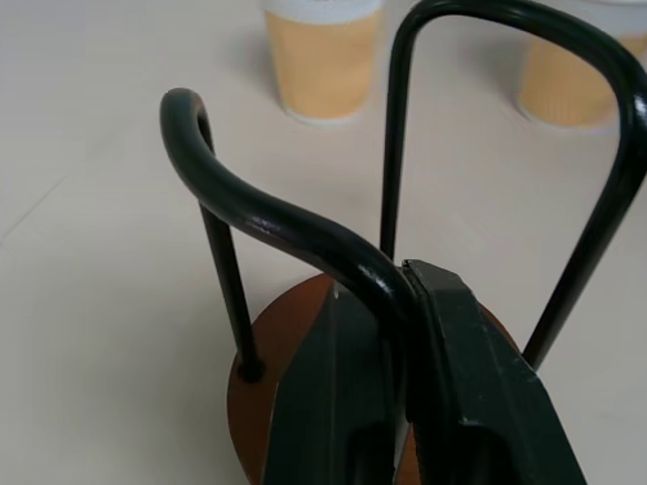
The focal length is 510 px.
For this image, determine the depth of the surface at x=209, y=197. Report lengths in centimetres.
6.7 centimeters
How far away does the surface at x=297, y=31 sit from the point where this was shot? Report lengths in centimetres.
26.5 centimeters
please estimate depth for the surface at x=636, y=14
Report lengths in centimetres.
23.9 centimeters
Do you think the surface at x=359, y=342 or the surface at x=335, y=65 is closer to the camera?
The surface at x=359, y=342
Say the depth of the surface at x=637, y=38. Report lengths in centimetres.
24.9 centimeters
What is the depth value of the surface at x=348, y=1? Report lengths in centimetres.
25.4 centimeters
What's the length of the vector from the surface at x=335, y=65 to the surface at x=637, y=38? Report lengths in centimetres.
15.5 centimeters
